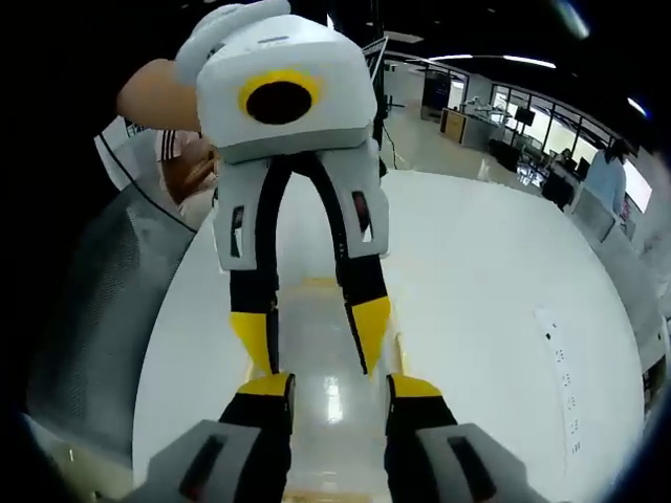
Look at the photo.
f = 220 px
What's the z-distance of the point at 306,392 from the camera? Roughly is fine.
Somewhere near 8in.

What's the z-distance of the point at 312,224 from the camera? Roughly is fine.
Somewhere near 15in.

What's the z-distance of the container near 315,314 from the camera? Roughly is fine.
Somewhere near 10in.

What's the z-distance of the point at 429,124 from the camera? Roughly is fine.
Somewhere near 171in.

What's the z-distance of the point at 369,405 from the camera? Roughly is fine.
Somewhere near 7in.

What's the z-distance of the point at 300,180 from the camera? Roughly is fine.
Somewhere near 19in.

